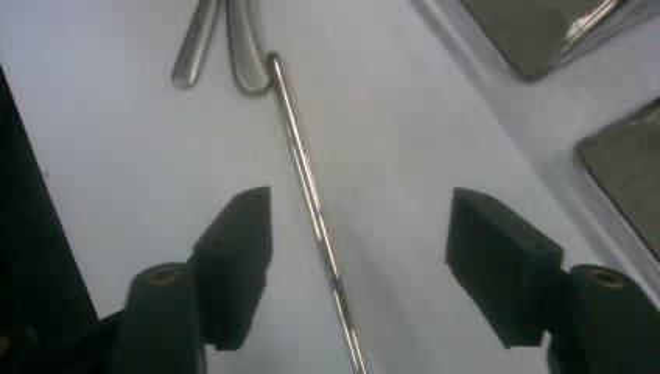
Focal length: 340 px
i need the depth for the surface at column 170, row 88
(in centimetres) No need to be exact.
18 cm, roughly.
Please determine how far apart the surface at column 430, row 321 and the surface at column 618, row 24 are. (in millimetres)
Roughly 168 mm.
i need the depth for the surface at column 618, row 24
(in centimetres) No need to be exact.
Maybe 16 cm.
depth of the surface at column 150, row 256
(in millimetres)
Approximately 157 mm.
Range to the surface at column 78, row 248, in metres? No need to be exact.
0.16 m, roughly.
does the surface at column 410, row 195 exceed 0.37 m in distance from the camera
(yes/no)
no
